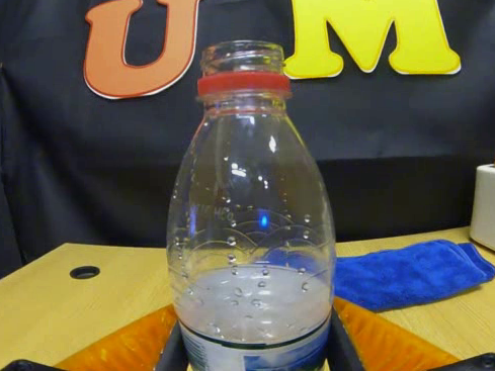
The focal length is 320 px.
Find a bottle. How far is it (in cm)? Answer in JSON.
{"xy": [251, 232], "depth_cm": 9.1}
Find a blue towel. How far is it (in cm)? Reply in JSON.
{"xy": [418, 274], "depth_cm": 35.2}
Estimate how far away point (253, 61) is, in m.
0.095
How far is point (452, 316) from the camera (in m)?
0.278
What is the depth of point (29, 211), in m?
0.608
